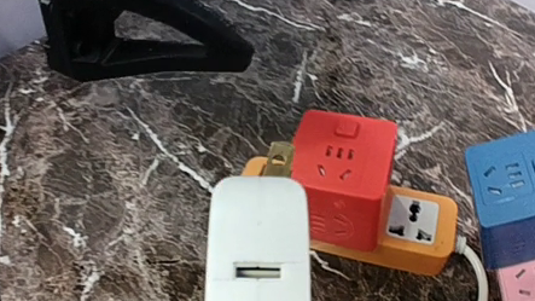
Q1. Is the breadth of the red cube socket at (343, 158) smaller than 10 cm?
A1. Yes

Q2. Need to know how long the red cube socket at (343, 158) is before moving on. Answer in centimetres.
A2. 8.1 cm

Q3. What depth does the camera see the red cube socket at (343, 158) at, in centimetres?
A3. 22.7 cm

